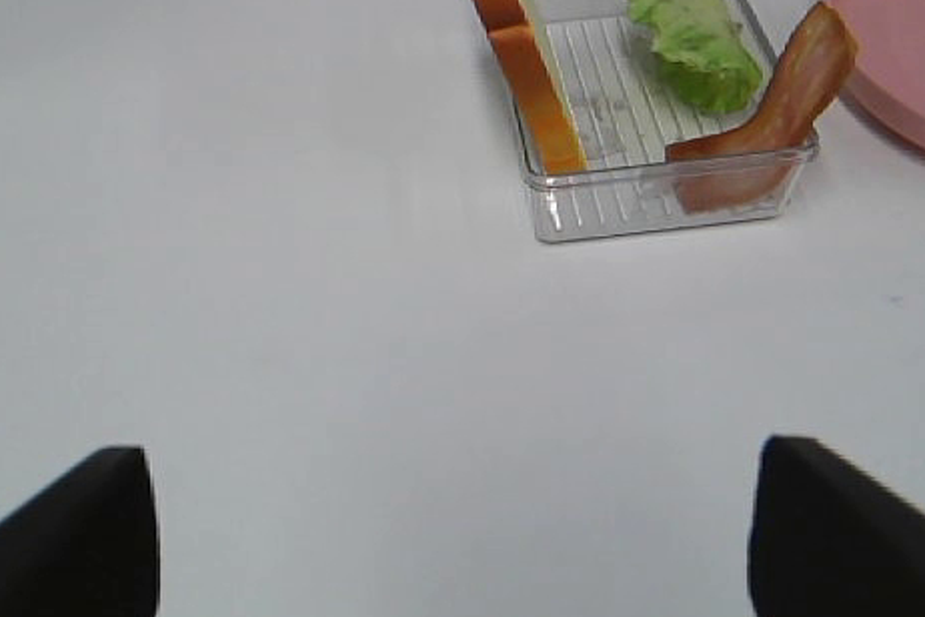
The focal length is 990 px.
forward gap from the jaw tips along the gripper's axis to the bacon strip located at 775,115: 35.6 cm
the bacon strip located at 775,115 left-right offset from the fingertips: Right by 15.8 cm
